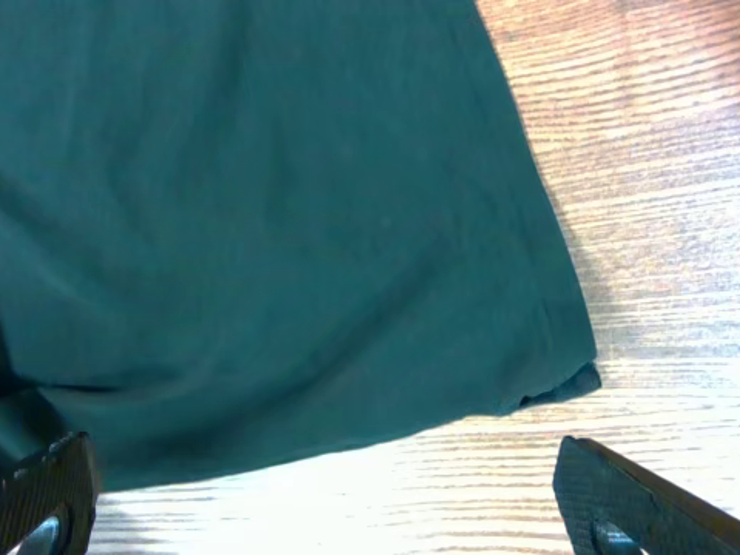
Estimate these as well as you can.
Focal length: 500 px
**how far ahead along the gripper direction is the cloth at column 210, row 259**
about 6.9 inches

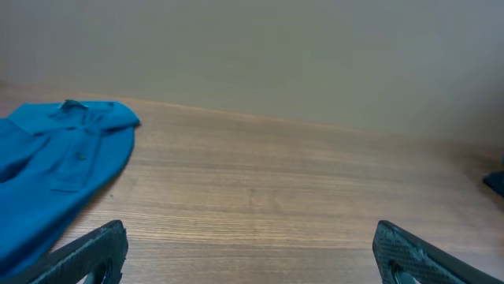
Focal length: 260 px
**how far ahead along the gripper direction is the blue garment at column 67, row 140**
about 10.2 inches

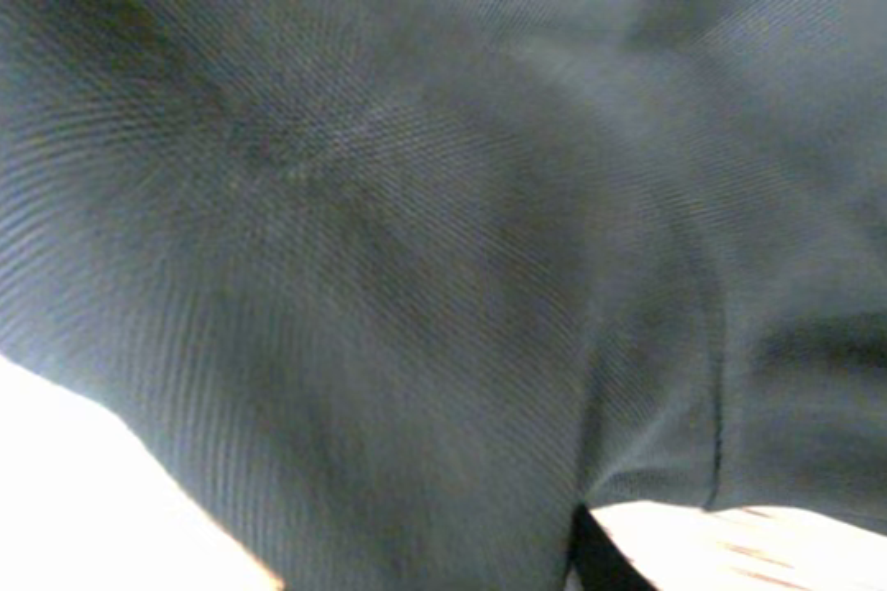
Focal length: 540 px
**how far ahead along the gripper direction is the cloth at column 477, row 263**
about 0.8 inches

